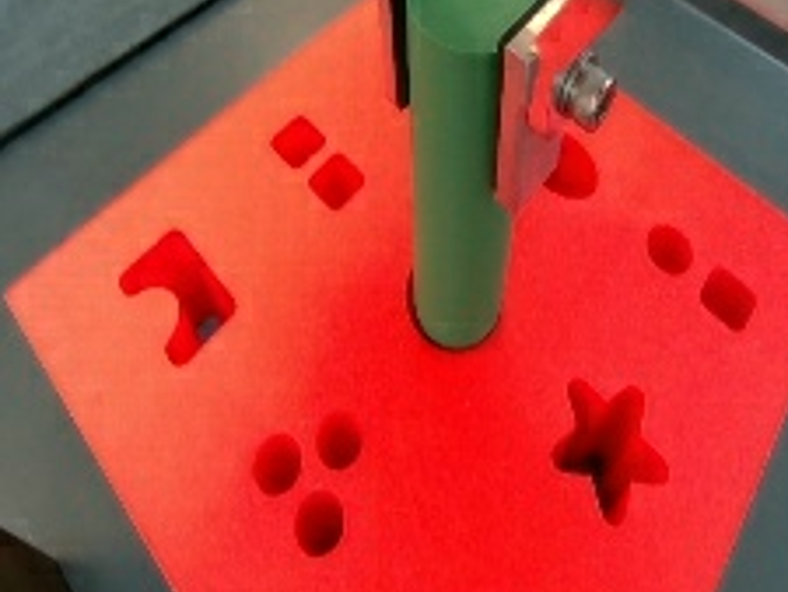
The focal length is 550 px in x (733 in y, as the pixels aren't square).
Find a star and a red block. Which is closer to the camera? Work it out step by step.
Star: at (604, 446), depth ~ 20.6 cm
Red block: at (323, 492), depth ~ 16.9 cm
Compare the depths: 16.9 < 20.6
Closer to the camera: red block
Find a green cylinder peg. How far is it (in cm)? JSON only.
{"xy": [464, 1], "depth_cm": 12.4}
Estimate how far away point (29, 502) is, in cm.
21.0
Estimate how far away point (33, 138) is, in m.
0.293
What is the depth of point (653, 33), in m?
0.352
